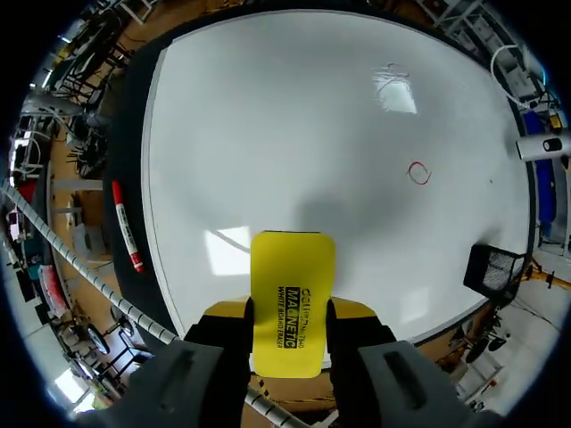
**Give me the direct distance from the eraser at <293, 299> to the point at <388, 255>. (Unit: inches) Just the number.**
5.7

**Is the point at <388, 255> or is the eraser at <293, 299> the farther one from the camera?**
point at <388, 255>

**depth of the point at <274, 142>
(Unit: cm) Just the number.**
19.0

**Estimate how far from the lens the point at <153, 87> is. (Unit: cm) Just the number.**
18.4

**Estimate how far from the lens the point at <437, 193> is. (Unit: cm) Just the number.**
18.9

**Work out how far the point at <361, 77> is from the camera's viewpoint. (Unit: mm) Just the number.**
179

